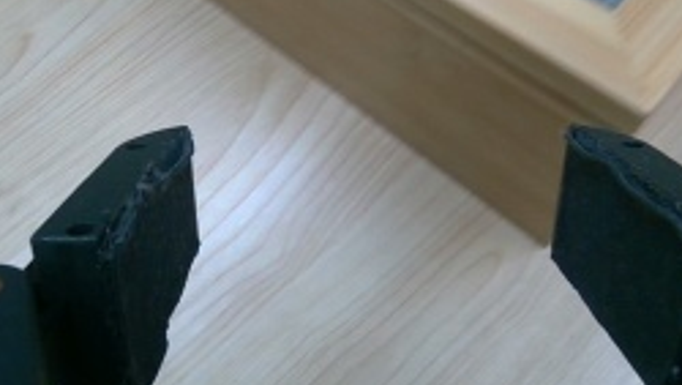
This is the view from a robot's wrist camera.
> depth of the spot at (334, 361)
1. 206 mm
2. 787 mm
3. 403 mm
1.
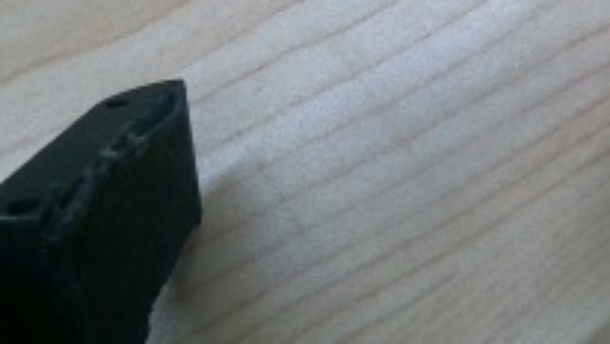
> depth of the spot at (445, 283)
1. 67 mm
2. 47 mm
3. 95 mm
3.
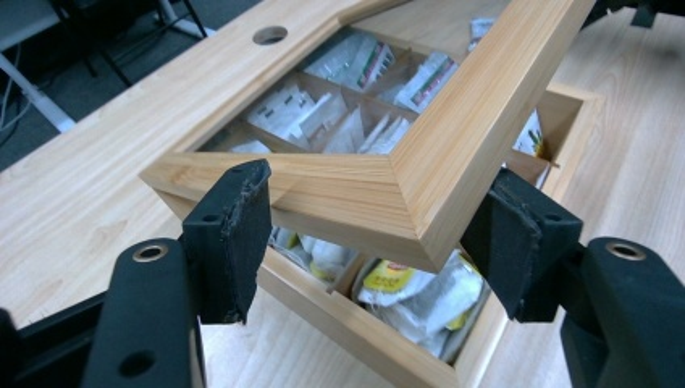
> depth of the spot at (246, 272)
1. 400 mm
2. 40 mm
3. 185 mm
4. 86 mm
4.
